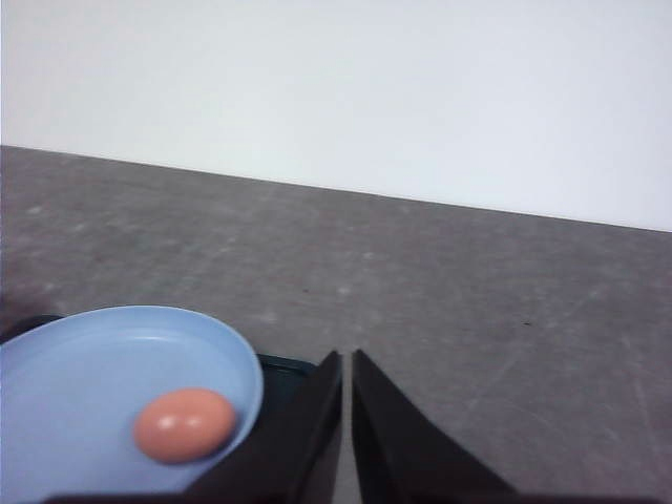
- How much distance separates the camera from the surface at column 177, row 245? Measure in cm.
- About 55.3 centimeters.
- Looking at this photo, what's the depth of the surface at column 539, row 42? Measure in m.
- 0.616 meters.
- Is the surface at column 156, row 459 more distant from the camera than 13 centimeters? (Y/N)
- Y.
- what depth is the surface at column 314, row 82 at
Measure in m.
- Depth: 0.678 meters.
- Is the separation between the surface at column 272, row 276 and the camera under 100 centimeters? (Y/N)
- Y.
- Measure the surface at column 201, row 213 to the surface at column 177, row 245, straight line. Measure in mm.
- Best guess: 89 millimeters.
